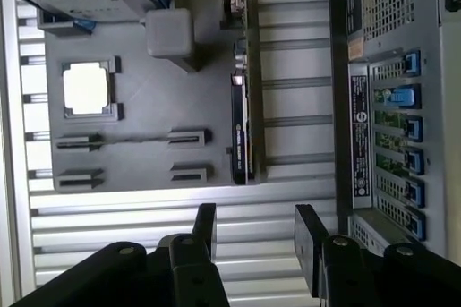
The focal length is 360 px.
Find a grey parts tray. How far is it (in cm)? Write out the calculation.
Location: (157, 99)
Edge pixels: (140, 25), (149, 188)
Apparent span = √((149 - 140)² + (188 - 25)²) = 163 px
Actual span ≈ 16.4 cm
Distance = focal length × actual span / apparent span = 360 × 16.4 / 163 = 36.2 cm
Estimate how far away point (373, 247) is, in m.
0.298
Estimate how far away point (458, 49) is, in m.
0.191
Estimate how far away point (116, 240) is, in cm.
36.6
